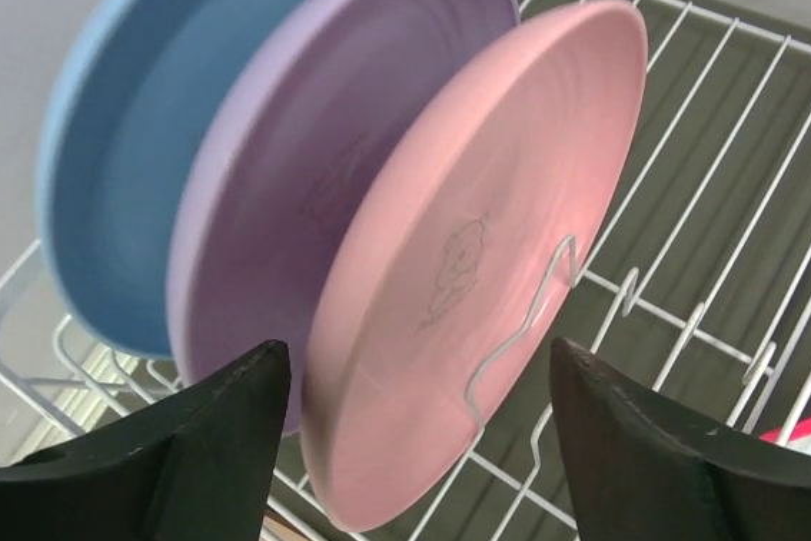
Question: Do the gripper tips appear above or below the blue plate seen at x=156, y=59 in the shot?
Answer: In the shot, the gripper tips are below the blue plate seen at x=156, y=59.

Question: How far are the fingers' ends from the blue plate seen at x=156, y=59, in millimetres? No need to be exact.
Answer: Close to 122 mm.

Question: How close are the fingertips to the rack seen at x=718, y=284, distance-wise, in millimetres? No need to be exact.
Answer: The rack is 214 mm away.

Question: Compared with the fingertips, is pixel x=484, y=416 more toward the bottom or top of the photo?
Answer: Pixel x=484, y=416 is nearer the bottom of the photo than the fingertips.

